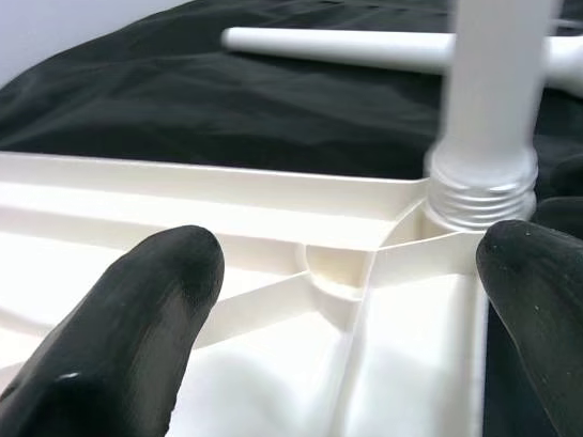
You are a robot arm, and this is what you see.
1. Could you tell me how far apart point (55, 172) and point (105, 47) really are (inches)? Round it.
10 inches
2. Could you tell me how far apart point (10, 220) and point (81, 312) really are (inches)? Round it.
11 inches
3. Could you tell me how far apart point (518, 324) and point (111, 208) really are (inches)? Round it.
10 inches
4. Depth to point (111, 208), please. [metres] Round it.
0.28 metres
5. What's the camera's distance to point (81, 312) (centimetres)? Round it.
6 centimetres
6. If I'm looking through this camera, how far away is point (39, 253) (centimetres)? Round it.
28 centimetres
